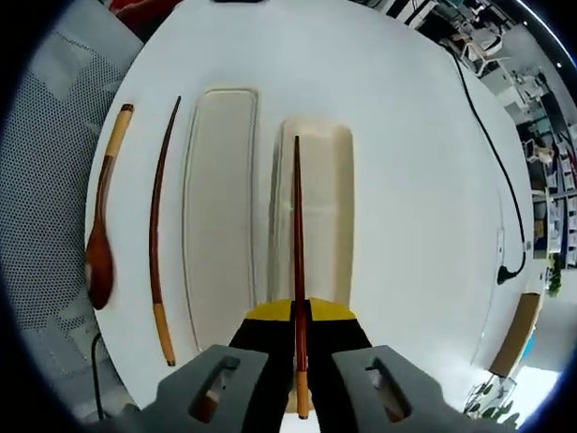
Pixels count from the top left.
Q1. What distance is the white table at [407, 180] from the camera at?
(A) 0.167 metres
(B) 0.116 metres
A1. A

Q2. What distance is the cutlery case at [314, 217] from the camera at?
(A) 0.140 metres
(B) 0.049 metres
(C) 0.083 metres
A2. A

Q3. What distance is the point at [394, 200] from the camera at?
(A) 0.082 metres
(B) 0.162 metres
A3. B

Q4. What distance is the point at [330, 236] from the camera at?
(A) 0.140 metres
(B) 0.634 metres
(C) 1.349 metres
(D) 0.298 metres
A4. A

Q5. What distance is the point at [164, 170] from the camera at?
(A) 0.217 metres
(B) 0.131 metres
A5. B

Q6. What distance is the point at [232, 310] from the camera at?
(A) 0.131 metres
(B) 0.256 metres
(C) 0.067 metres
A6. A

